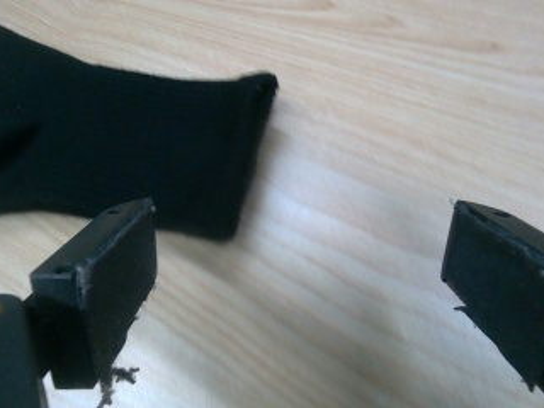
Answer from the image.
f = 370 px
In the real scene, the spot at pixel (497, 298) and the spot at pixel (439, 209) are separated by 3 inches, point to point.
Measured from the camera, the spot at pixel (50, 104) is 7 inches away.
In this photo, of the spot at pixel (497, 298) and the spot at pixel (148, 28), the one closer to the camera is the spot at pixel (497, 298).
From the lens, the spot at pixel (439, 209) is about 6 inches away.
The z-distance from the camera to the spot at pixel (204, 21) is 8 inches.
